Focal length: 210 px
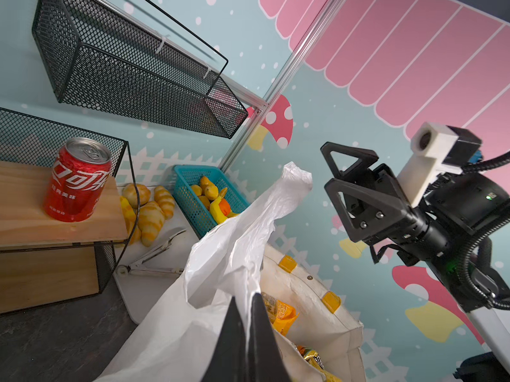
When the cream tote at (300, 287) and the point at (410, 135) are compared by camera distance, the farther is the point at (410, 135).
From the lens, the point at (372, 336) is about 72.5 cm away.
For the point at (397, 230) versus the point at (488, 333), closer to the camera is the point at (397, 230).
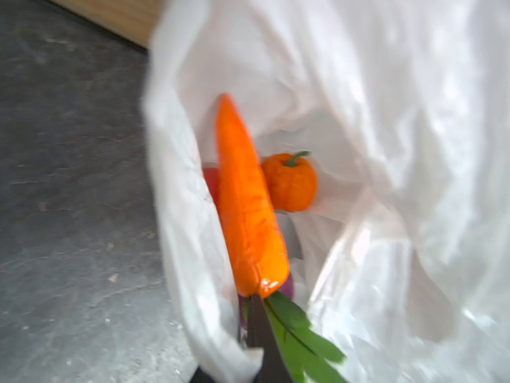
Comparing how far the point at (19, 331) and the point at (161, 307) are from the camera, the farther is the point at (161, 307).
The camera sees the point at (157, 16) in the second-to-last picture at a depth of 41.4 cm.
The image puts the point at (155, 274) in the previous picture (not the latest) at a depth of 51.0 cm.
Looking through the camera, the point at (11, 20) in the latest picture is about 14.6 cm away.
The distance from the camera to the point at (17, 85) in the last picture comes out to 14.5 cm.
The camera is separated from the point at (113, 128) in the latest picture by 18.4 cm.
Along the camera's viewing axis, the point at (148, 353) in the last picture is 18.2 cm out.
